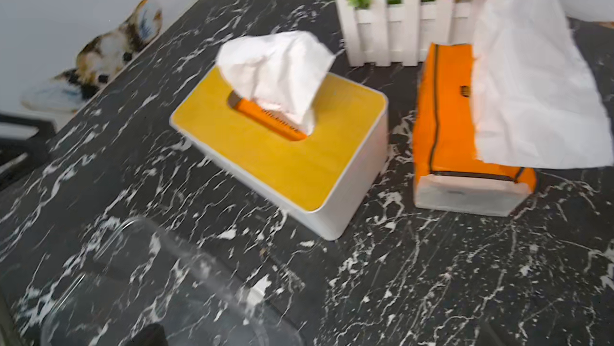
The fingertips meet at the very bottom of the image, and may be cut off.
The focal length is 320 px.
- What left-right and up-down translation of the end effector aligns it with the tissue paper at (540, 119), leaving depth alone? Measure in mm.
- right by 168 millimeters / up by 1 millimeter
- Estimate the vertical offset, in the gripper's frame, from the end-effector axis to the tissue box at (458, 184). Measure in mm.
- down by 57 millimeters
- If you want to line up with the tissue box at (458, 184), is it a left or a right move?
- right
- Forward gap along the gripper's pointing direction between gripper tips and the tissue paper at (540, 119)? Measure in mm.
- 173 millimeters
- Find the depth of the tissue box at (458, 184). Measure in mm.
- 279 millimeters
